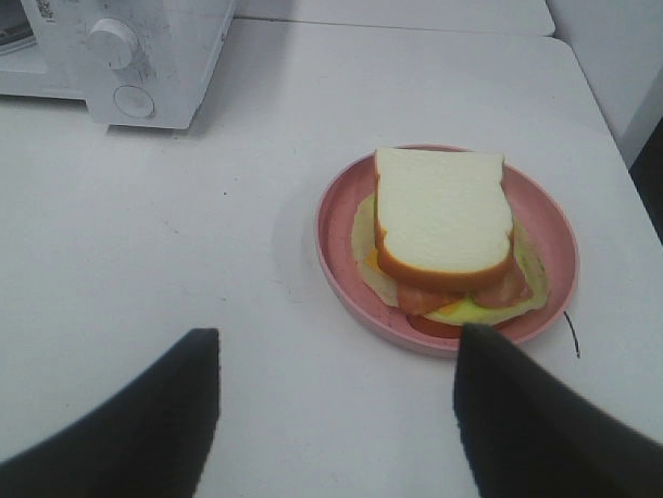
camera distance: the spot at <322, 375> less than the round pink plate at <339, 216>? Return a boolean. true
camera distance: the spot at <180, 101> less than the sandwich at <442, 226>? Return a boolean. false
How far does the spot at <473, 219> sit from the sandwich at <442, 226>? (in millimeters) Roughly 25 mm.
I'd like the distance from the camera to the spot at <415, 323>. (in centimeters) Estimated at 39.8 cm.
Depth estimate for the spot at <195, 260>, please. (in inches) The spot at <195, 260> sits about 17.5 in away.
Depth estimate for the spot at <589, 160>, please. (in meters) It's roughly 0.540 m from the lens.
